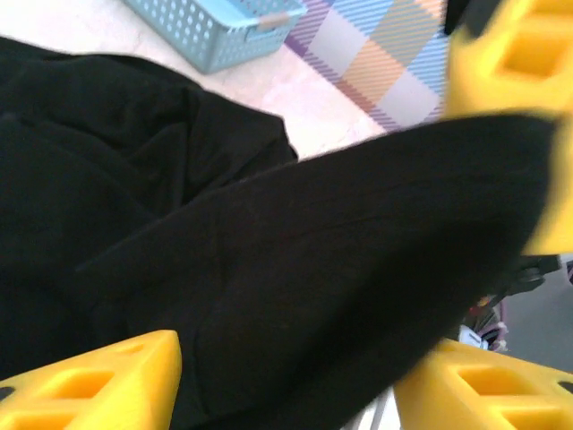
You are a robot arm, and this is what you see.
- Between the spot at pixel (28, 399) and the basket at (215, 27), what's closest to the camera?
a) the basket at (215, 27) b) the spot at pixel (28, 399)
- b)
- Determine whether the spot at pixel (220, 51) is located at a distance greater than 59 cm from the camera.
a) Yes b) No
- b)
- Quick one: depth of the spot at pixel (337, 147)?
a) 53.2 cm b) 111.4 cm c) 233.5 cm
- a)
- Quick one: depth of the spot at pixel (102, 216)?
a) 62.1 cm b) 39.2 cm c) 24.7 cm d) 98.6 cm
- c)
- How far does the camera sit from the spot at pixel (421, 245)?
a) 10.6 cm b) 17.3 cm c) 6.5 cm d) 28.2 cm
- c)
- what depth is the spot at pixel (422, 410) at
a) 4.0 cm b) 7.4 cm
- b)
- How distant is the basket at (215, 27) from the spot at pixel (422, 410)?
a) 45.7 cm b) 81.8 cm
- a)
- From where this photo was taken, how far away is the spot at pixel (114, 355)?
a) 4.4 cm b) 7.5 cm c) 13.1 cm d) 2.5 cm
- b)
